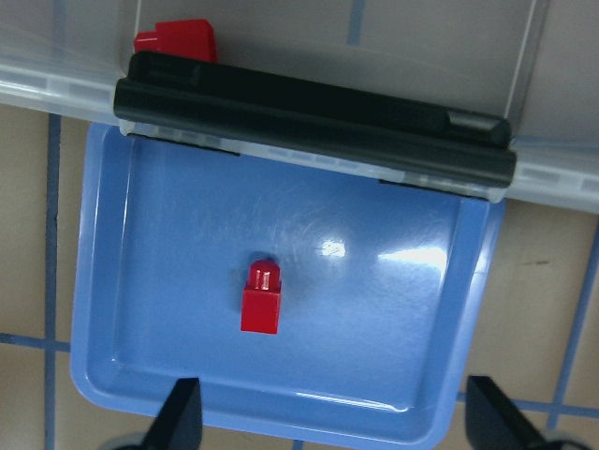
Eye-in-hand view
<question>Distance, pixel <471, 176> to pixel <62, 157> in inches? No need to be exact. Return JSON.</question>
<answer>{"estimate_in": 13}</answer>
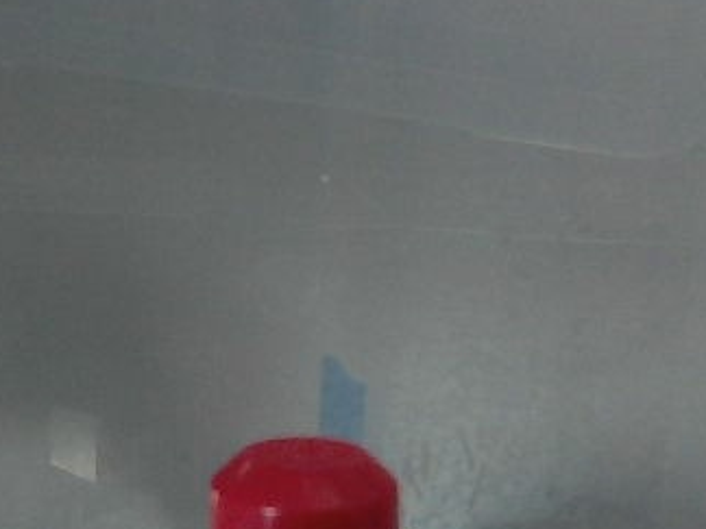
<question>Distance, pixel <22, 514> to pixel <175, 57> in inches? No need to be exact. Return JSON.</question>
<answer>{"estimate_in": 4}</answer>
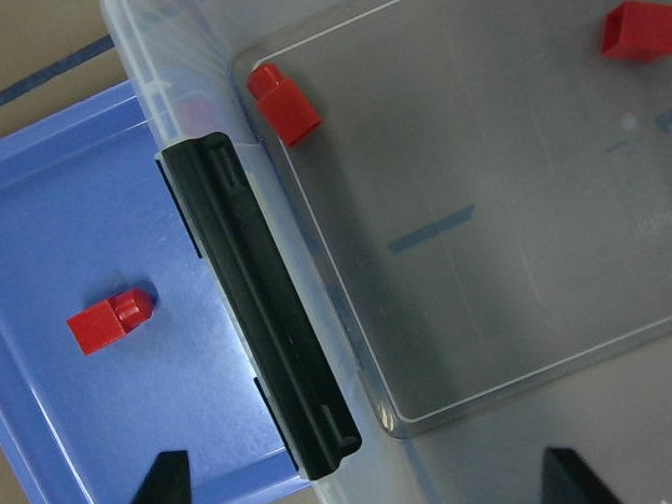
<question>Distance, pixel <289, 224> to pixel <193, 321> in inches? No need to be exact. Return JSON.</question>
<answer>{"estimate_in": 4}</answer>
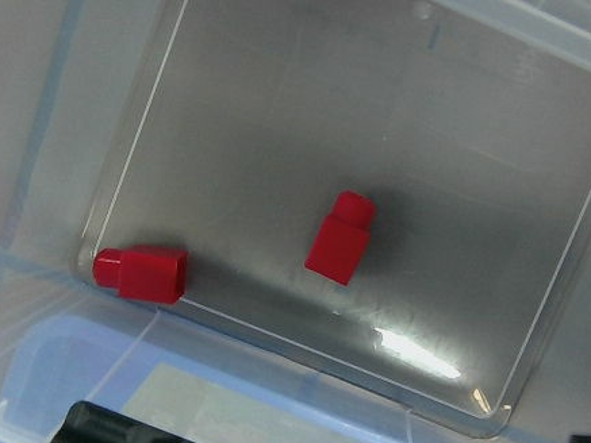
<question>Distance, pixel <72, 309> to pixel <261, 210> in inches? No need to be exact. Return JSON.</question>
<answer>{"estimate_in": 5}</answer>
